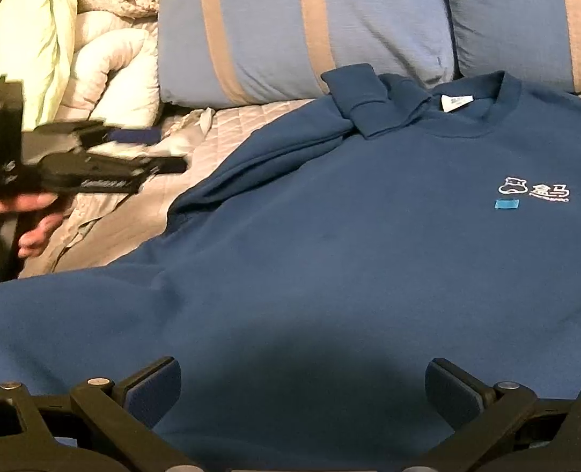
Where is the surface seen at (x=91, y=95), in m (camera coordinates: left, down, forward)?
(0.382, -0.275, 0.675)

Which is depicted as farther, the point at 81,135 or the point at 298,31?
the point at 298,31

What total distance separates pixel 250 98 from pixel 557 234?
59.7 cm

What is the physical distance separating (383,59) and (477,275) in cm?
39.2

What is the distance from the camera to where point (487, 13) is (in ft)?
1.325

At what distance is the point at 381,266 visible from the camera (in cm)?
28.5

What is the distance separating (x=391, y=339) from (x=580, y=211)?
17.9cm

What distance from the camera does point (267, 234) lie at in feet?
1.118

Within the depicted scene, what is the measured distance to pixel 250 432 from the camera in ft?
0.687

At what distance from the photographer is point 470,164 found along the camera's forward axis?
34.7 centimetres

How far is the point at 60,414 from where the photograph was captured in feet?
0.246

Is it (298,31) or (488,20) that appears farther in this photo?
(298,31)

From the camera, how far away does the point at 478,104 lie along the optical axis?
0.411m

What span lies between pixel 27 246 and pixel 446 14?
1.852 feet

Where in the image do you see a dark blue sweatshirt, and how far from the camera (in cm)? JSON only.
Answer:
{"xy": [389, 234], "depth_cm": 31.1}

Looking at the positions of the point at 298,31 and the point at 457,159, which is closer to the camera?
the point at 457,159

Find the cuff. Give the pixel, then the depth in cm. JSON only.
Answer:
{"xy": [357, 100], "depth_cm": 45.5}

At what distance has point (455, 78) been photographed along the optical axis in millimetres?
502

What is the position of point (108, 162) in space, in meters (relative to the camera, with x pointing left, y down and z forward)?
(0.143, -0.059, 0.291)
